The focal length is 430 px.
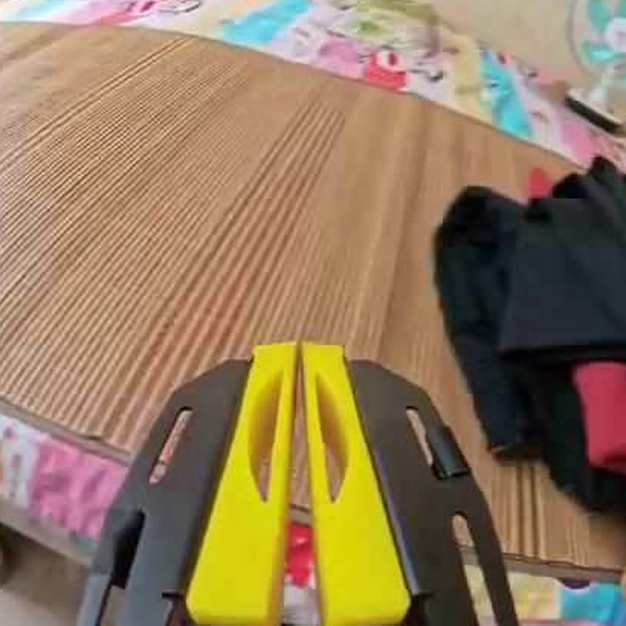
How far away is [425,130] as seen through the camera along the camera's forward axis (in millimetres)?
729

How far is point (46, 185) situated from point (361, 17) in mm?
1041

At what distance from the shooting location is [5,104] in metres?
0.56

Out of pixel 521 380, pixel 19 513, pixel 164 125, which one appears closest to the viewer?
pixel 19 513

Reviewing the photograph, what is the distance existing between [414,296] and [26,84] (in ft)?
2.44

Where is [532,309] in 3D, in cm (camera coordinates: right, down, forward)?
(19.4, -0.6, 35.3)

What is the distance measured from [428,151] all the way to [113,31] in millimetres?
741

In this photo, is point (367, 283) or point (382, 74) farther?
point (382, 74)

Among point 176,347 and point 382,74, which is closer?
point 176,347

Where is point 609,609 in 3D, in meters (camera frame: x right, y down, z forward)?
(0.285, 0.268, 0.283)

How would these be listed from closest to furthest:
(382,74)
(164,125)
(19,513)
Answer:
(19,513), (164,125), (382,74)

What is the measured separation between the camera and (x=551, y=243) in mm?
364

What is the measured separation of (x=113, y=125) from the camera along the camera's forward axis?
55.2cm

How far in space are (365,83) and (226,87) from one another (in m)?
0.30

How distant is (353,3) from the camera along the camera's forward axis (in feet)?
3.85

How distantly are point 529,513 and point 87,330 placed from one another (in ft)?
1.41

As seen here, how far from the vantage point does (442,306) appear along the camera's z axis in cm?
46.2

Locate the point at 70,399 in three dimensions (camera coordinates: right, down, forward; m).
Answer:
(-0.193, 0.066, 0.304)

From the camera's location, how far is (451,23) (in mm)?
1300

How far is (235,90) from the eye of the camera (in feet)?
2.24

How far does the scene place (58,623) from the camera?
2.086 feet

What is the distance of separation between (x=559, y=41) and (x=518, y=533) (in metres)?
1.64
